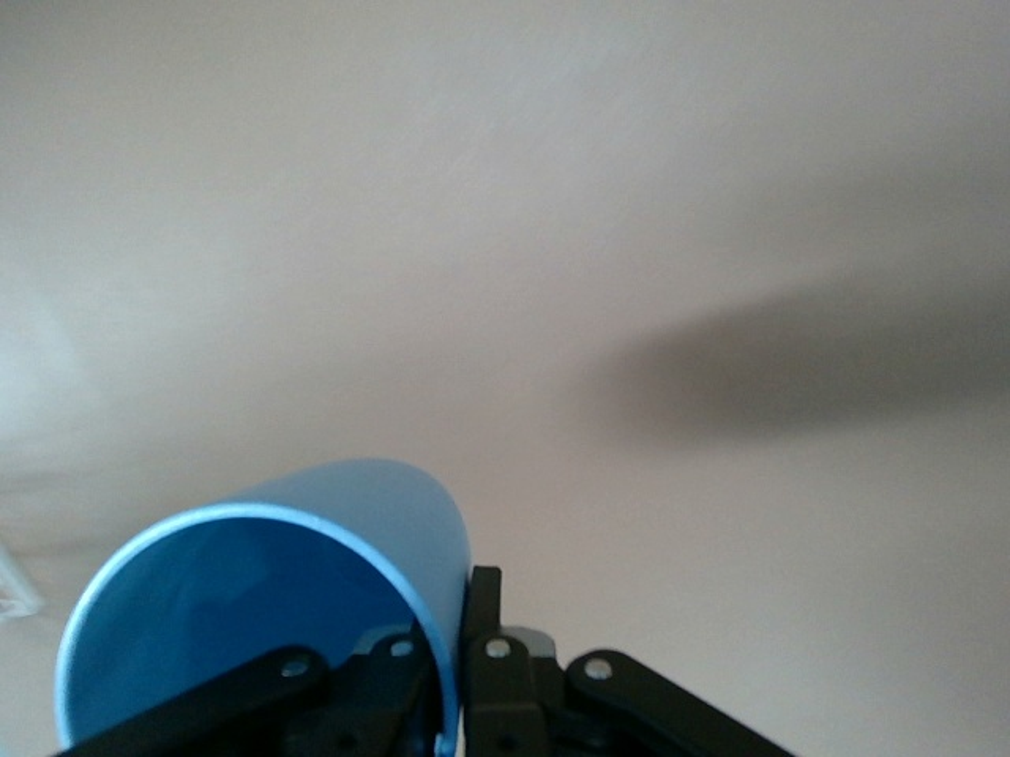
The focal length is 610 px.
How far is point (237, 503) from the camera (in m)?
0.115
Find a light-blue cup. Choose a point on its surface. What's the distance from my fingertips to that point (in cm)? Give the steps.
Where the fingertips would meet: at (468, 603), depth: about 16.4 cm
Light-blue cup: at (324, 555), depth: about 19.5 cm
Forward = object depth - fingertip depth = 19.5 - 16.4 = 3.1 cm
Right of the fingertips: about -4.9 cm
Down from the fingertips: about -0.4 cm
Total distance = sqrt(forward^2 + right^2 + down^2) = sqrt(3.1^2 + (-4.9)^2 + (-0.4)^2) = 5.8 cm
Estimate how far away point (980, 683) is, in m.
0.356
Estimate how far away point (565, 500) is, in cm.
41.5
